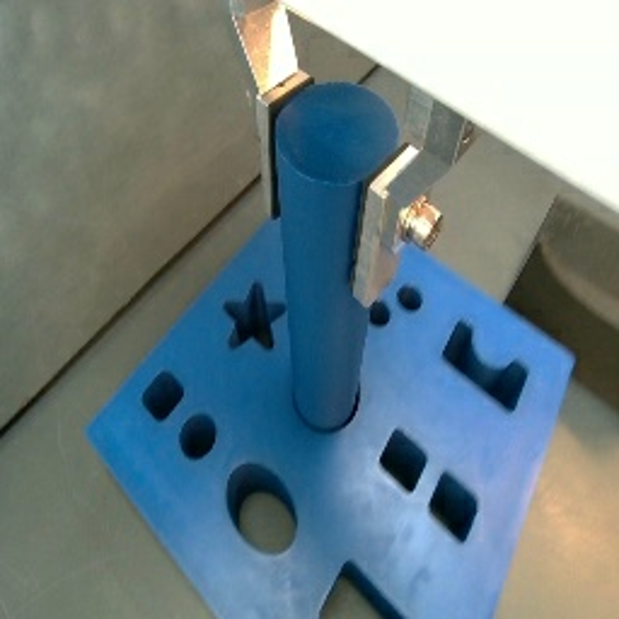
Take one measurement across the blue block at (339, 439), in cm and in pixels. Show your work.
Real span ≈ 24.9 cm
Endpoints: (134, 374), (528, 500)
Span in the image = √((528 − 134)² + (500 − 374)²) = 414 px
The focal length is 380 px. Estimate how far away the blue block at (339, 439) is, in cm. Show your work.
Depth = focal length × real span ÷ span in the image = 380 × 24.9 ÷ 414 = 22.9 cm
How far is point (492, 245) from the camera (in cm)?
36.5
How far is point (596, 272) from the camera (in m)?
0.336
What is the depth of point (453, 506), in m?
0.236
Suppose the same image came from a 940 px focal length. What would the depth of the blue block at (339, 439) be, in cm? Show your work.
Depth = focal length × real span ÷ span in the image = 940 × 24.9 ÷ 414 = 56.5 cm
